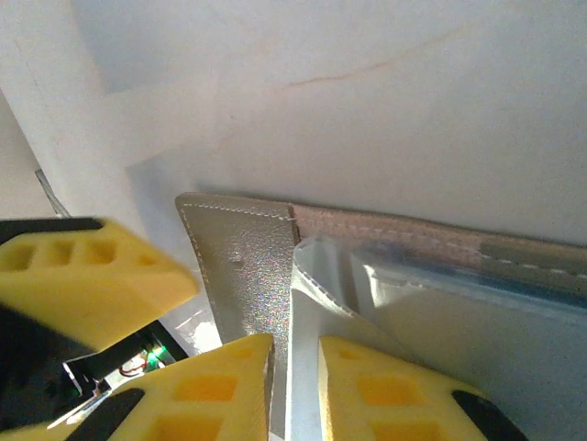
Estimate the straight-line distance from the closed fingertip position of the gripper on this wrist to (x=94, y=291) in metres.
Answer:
0.070

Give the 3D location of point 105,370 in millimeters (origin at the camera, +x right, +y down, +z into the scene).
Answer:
(-178, 144, 343)

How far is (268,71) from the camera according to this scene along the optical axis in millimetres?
77

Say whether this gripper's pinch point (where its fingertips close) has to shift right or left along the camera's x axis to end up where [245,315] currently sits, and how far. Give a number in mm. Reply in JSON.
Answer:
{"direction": "left", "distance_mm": 19}

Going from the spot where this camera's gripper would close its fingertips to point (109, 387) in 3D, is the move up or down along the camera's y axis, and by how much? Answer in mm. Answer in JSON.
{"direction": "down", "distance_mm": 133}

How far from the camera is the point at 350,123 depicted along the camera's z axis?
2.65 inches

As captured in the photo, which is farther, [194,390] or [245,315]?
[245,315]

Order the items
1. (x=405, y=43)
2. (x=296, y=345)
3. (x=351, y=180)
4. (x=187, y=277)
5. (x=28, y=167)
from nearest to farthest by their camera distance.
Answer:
(x=405, y=43) → (x=351, y=180) → (x=296, y=345) → (x=187, y=277) → (x=28, y=167)

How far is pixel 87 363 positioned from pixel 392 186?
366 mm

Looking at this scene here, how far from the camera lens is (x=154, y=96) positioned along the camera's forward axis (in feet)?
0.403

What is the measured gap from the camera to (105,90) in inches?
6.13

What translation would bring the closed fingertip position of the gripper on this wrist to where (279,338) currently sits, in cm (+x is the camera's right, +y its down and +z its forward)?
(-0.6, 0.6, 2.7)

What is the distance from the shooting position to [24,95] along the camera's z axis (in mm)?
315

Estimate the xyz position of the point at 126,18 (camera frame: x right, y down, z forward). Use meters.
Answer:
(-0.052, -0.063, 0.112)

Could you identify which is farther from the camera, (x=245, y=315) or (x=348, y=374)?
(x=245, y=315)

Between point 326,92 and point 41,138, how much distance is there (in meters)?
0.387

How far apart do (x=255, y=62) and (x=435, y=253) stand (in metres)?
0.055

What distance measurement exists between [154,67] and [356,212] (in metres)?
0.082

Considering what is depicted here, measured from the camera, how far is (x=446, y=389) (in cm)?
6.4

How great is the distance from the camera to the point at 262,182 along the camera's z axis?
9.8 centimetres

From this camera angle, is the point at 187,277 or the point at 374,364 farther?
the point at 187,277

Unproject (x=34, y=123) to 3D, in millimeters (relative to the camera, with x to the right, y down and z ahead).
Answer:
(-250, -94, 346)

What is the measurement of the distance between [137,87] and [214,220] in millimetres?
60

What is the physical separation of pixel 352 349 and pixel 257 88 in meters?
0.062

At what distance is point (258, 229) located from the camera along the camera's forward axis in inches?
3.91

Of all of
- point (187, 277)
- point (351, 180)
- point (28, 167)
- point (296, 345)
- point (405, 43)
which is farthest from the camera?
point (28, 167)

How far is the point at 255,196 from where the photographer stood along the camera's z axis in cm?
10.5
